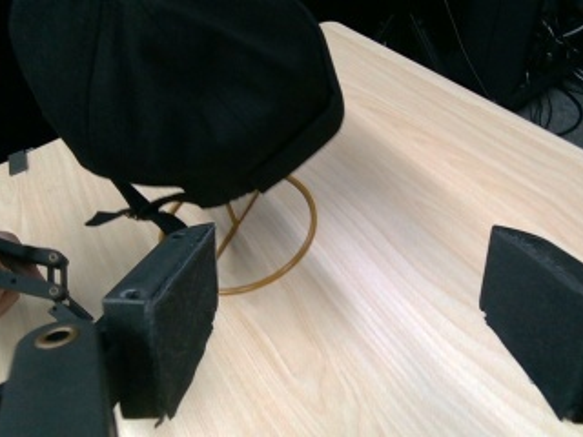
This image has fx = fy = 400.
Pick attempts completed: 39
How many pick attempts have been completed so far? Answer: 39 pick attempts have been completed so far.
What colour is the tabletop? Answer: Light wood, pale beige
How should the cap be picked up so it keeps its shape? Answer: Grip it gently by the edge or brim so the soft crown doesn't get crushed.
Give me the direct distance from the surface at (215, 417) to the hat at (172, 93). Give it in mm. Answer: 227 mm
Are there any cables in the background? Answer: Yes, there are some dark cables in the upper right corner.
Would you say the surface at (46, 84) lies more than 390 mm from where the camera is? Yes or no? Answer: No
